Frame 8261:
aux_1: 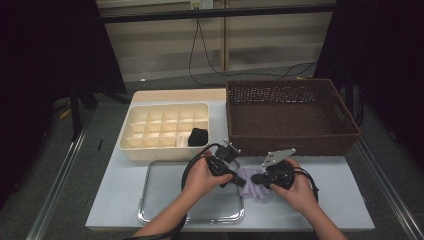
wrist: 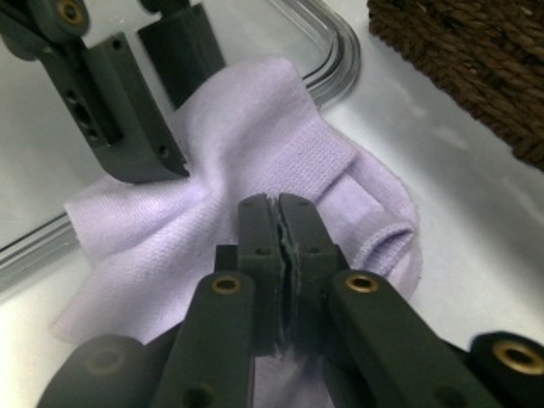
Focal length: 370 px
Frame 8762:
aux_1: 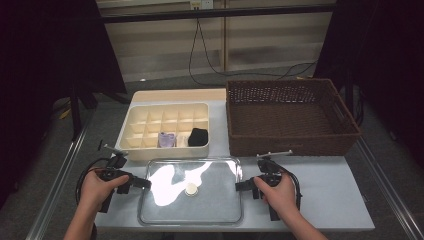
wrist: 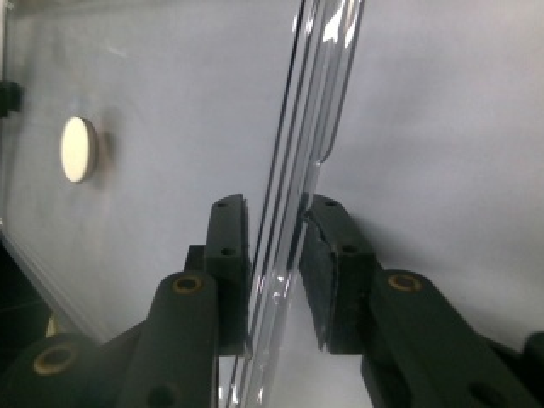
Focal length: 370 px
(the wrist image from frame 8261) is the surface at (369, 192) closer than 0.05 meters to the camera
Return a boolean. False
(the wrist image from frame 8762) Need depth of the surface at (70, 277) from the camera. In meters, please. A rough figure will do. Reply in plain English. Roughly 0.22 meters.
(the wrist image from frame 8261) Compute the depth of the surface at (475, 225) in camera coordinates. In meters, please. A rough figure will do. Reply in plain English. The surface at (475, 225) sits about 0.12 meters away.
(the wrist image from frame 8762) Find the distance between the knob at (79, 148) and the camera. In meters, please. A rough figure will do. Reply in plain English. Depth: 0.20 meters.
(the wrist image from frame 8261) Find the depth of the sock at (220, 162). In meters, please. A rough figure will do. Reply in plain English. Around 0.09 meters.
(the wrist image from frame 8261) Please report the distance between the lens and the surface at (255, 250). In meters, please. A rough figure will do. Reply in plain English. Somewhere near 0.07 meters.
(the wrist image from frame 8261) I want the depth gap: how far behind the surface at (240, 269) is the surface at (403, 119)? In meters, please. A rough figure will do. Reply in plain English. Just about 0.07 meters.
